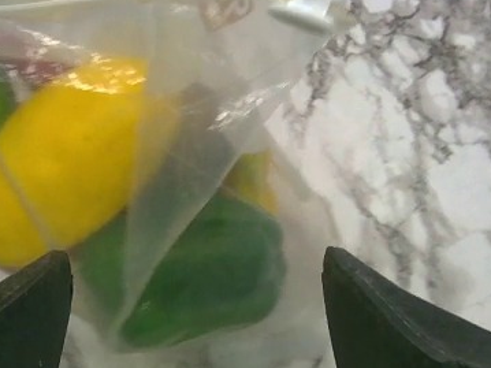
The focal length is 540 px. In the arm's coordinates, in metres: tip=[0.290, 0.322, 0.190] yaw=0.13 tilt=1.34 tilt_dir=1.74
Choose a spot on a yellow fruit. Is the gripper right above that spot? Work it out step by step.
Yellow fruit: pixel (56, 174)
Going straight down, the gripper lands at: (262, 360)
Offset right in the picture ≈ -0.054 m
Offset up in the picture ≈ 0.041 m
Picture right, in the arm's axes = (cos(yaw), sin(yaw)) = (cos(0.13), sin(0.13)) = (0.992, 0.130)
Picture up, in the arm's axes = (-sin(yaw), cos(yaw)) = (-0.130, 0.992)
Move = offset right × picture right + offset up × picture up = -0.054 × (0.992, 0.130) + 0.041 × (-0.130, 0.992) = (-0.059, 0.034) m
Target = tip + move = (0.290, 0.322) + (-0.059, 0.034) = (0.231, 0.356) m
Length of the move = √((-0.059)² + 0.034²) = 0.068 m
Lined up (within 0.02 m)? 0.068 ≥ 0.02, so no
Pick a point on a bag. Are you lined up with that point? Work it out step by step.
Bag: pixel (78, 108)
Going straight down, the gripper lands at: (262, 360)
Offset right in the picture ≈ -0.043 m
Offset up in the picture ≈ 0.059 m
Picture right, in the arm's axes = (cos(yaw), sin(yaw)) = (cos(0.13), sin(0.13)) = (0.992, 0.130)
Picture up, in the arm's axes = (-sin(yaw), cos(yaw)) = (-0.130, 0.992)
Move = offset right × picture right + offset up × picture up = -0.043 × (0.992, 0.130) + 0.059 × (-0.130, 0.992) = (-0.050, 0.053) m
Target = tip + move = (0.290, 0.322) + (-0.050, 0.053) = (0.240, 0.375) m
Length of the move = √((-0.050)² + 0.053²) = 0.073 m
Lined up (within 0.02 m)? 0.073 ≥ 0.02, so no
